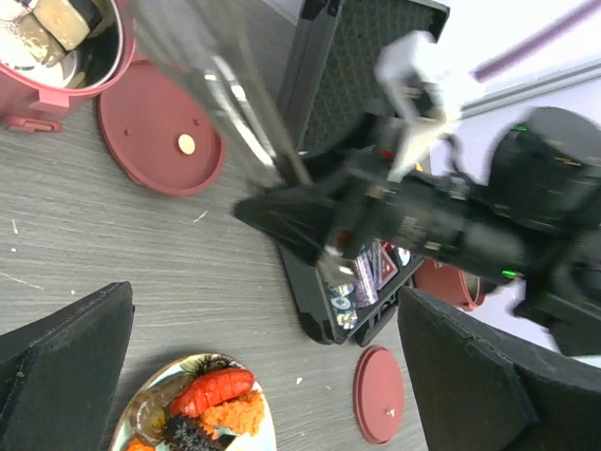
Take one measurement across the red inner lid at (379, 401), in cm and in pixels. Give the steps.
Physical size ≈ 13.8 cm
Opposite edges: (379, 346), (379, 443)
Size in pixels = 443 − 346 = 97 px
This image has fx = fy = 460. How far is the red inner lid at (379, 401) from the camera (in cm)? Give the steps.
Depth = focal length × physical size / size in pixels = 460 × 13.8 / 97 = 65.4 cm
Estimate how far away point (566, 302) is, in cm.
27.8
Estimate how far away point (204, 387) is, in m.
0.410
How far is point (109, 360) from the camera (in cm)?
12.7
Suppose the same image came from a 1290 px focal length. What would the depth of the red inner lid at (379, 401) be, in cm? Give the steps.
Depth = focal length × physical size / size in pixels = 1290 × 13.8 / 97 = 183.5 cm
